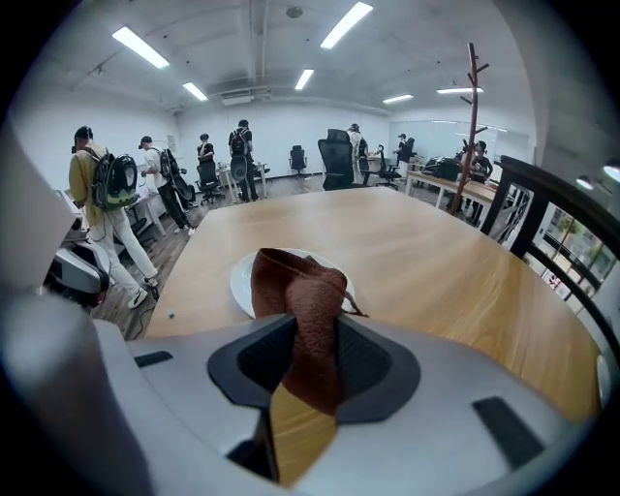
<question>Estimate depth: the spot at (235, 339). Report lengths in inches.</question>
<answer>2.5 in</answer>
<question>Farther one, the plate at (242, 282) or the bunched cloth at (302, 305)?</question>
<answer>the plate</answer>
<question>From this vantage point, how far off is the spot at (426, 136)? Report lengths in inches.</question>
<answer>131.2 in</answer>
